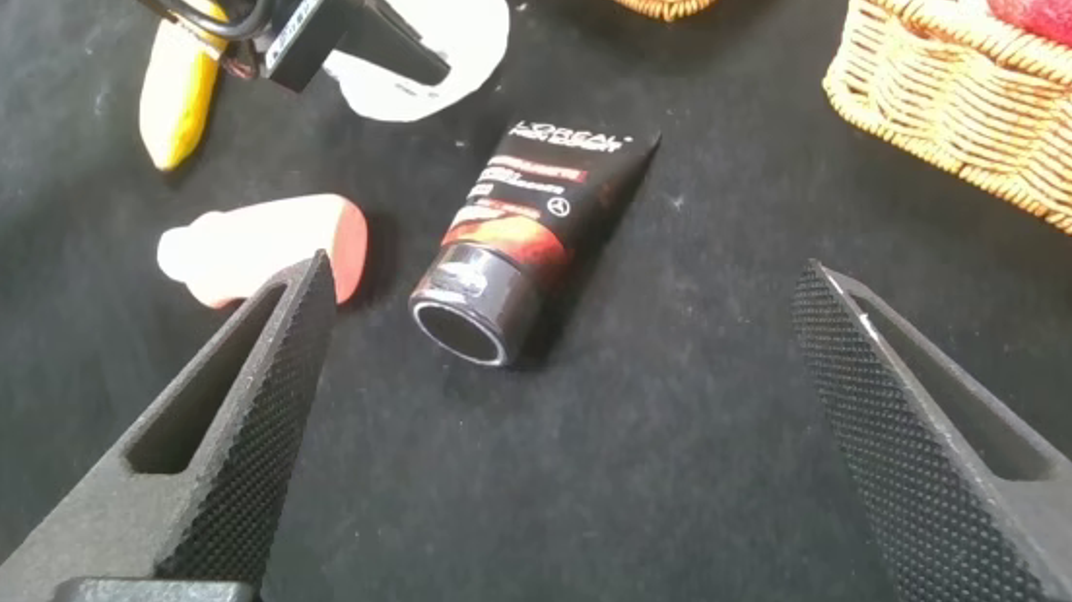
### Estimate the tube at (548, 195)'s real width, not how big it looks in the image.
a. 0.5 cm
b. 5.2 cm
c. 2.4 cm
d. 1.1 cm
b

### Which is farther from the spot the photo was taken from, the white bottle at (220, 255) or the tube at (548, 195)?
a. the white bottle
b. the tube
a

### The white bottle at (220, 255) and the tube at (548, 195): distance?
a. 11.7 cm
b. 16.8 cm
b

